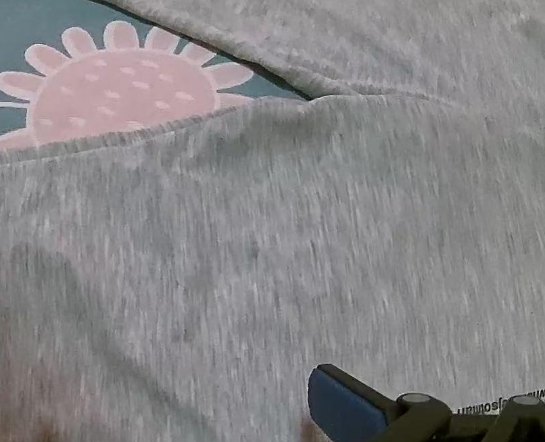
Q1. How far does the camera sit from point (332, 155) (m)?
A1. 0.241 meters, roughly.

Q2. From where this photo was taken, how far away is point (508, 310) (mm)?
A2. That's 234 millimeters.

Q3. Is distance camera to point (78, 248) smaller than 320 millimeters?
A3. yes

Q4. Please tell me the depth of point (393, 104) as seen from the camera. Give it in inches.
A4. Point (393, 104) sits about 9.9 inches away.

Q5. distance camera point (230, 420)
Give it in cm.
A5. 19.2 centimeters or so.

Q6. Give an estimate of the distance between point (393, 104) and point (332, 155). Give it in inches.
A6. They're about 1.8 inches apart.

